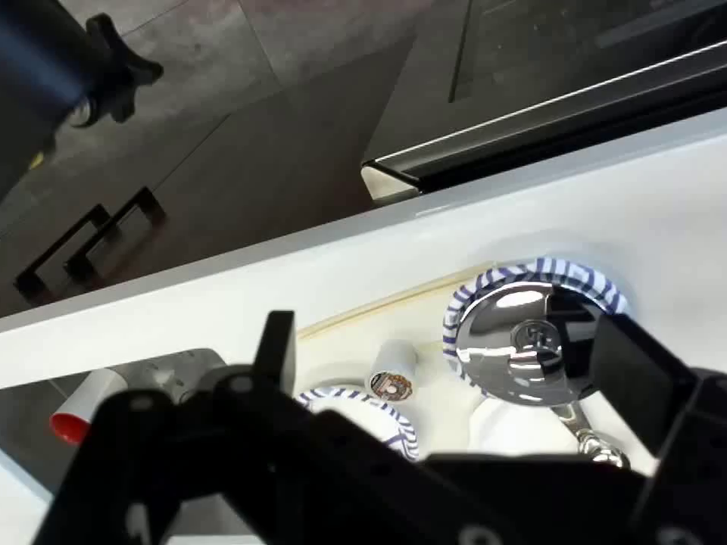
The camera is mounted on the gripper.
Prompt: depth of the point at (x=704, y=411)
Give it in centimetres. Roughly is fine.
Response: It's roughly 10 centimetres from the lens.

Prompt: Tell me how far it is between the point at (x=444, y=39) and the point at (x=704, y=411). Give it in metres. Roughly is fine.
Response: Straight line: 0.83 metres.

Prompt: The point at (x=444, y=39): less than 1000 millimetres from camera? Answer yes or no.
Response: yes

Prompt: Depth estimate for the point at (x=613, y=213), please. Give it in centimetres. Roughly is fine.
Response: I'd estimate 43 centimetres.

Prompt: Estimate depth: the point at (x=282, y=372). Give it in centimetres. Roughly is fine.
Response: The camera is 13 centimetres from the point at (x=282, y=372).

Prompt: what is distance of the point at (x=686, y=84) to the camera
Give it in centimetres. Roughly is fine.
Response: It's 42 centimetres away.

